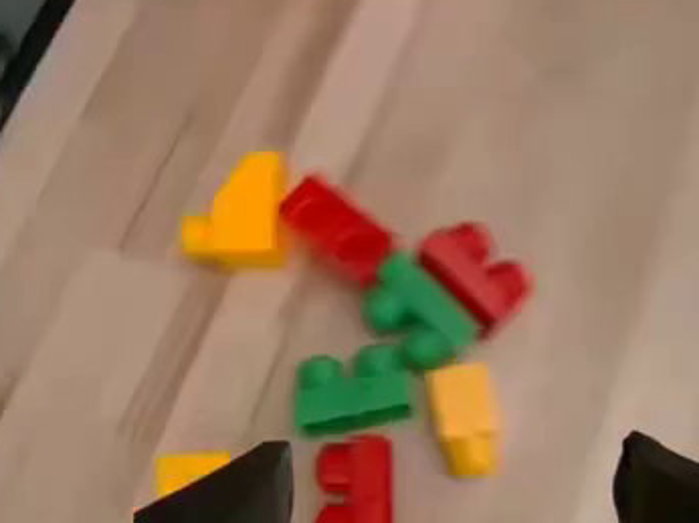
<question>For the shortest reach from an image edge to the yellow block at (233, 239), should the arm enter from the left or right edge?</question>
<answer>left</answer>
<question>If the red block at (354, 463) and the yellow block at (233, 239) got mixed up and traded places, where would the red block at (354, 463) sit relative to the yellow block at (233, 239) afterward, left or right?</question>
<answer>left</answer>
